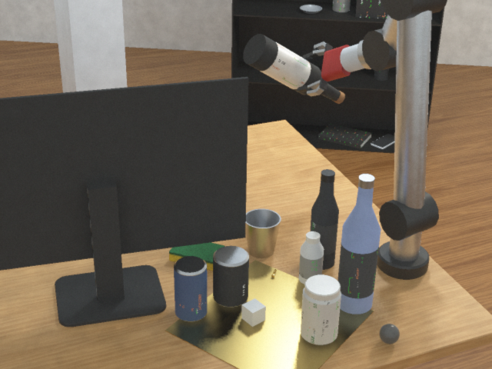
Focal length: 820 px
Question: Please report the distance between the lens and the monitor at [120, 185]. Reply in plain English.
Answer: The depth is 1.60 m.

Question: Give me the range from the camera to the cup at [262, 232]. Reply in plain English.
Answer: Estimated at 1.81 m.

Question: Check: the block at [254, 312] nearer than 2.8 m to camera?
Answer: Yes.

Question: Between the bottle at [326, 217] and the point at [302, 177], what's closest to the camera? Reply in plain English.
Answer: Looks like the bottle at [326, 217].

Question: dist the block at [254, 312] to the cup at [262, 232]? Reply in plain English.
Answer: Close to 0.24 m.

